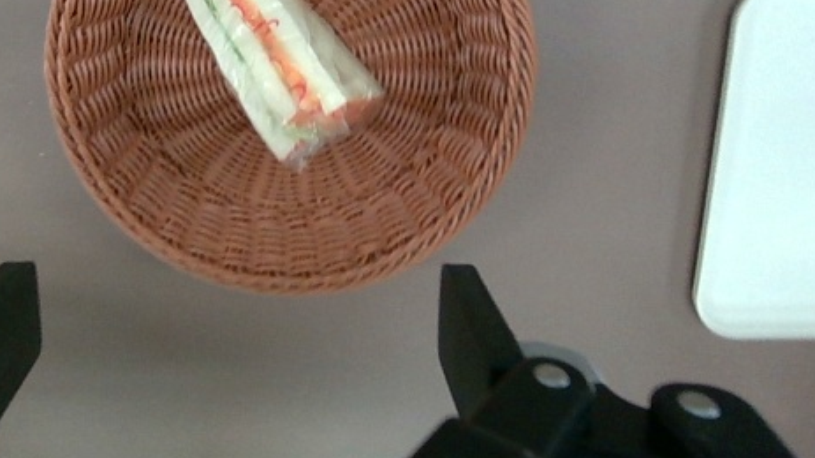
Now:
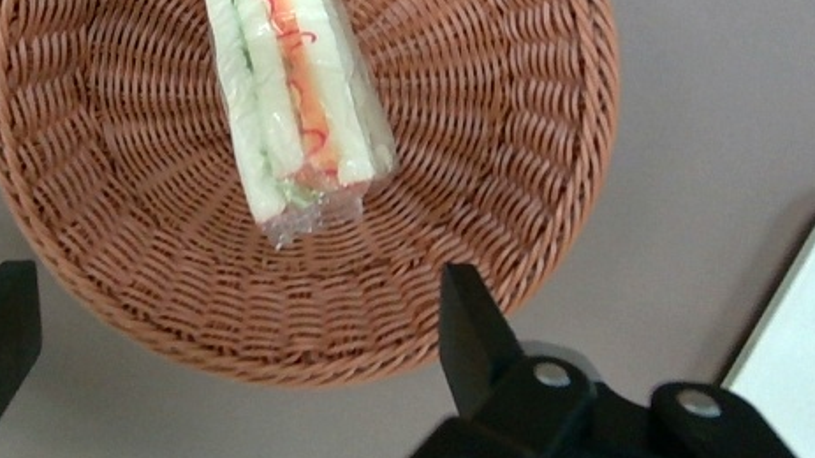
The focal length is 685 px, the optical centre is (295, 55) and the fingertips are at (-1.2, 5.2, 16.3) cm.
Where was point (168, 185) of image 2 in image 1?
[226, 169]
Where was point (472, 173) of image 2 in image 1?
[447, 77]
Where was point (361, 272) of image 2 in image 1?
[394, 181]
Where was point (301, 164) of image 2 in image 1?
[295, 111]
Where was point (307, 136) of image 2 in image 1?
[294, 91]
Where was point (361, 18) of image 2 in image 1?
out of view
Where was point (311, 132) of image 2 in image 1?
[296, 87]
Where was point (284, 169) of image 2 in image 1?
[284, 119]
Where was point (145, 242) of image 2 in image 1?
[225, 217]
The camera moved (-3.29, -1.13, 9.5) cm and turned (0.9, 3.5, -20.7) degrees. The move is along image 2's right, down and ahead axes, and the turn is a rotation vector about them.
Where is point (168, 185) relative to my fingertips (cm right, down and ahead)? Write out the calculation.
Same point in image 1: (226, 169)
Lens distortion: small
Corrected for the turn = (226, 169) rotated by (-0.9, -3.5, 20.7) degrees = (146, 141)
Shift in y = 141 - 185 = -44 px
Pixels from centre = 141 - 55 = 86 px
Depth = (focal length × move down - pixels from centre × move ahead) / shift = (685 × (-1.13) - 86 × 9.5) / (-44) = (-774.05 - 817) / (-44) = -1591.05 / (-44) = 36.2 cm
Right of the camera = (x - centre x) × depth / focal length = (168 - 295) × 36.2 / 685 = -6.7 cm
Down from the camera = (y - centre y) × depth / focal length = (185 - 55) × 36.2 / 685 = 6.9 cm
Offset = (right, down, depth) - fingertips = (-6.7, 6.9, 36.2) - (-1.2, 5.2, 16.3) = (-5.5, 1.7, 19.9) cm
Would closing now pinch that exact spot? no
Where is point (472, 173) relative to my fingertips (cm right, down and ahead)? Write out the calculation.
Same point in image 1: (447, 77)
Lens distortion: small
Corrected for the turn = (447, 77) rotated by (-0.9, -3.5, 20.7) degrees = (385, 132)
Shift in x = 385 - 472 = -87 px
Pixels from centre = 385 - 295 = 90 px
Depth = (focal length × move right - pixels from centre × move ahead) / shift = (685 × (-3.29) - 90 × 9.5) / (-87) = (-2253.65 - 855) / (-87) = -3108.65 / (-87) = 35.7 cm
Right of the camera = (x - centre x) × depth / focal length = (472 - 295) × 35.7 / 685 = 9.2 cm
Down from the camera = (y - centre y) × depth / focal length = (173 - 55) × 35.7 / 685 = 6.1 cm
Offset = (right, down, depth) - fingertips = (9.2, 6.1, 35.7) - (-1.2, 5.2, 16.3) = (10.4, 0.9, 19.4) cm
Would closing now pinch that exact spot? no
